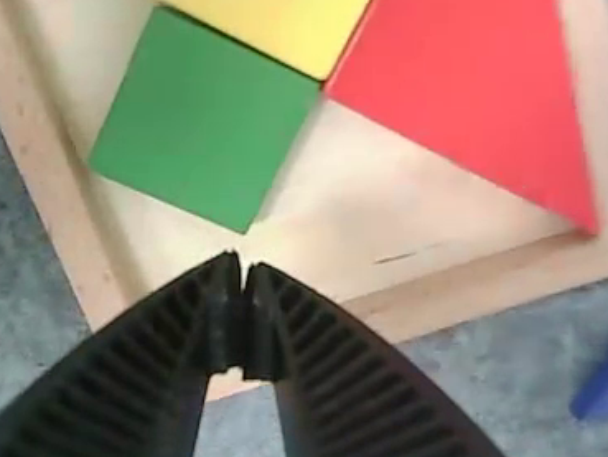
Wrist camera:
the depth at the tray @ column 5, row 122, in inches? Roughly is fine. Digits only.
6

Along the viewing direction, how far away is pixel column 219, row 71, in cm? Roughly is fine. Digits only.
14

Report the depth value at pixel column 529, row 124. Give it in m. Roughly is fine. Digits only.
0.15

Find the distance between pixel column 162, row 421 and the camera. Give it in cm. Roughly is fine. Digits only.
10

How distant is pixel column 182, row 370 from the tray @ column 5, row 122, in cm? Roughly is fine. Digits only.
7

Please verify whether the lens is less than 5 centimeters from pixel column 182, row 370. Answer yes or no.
no

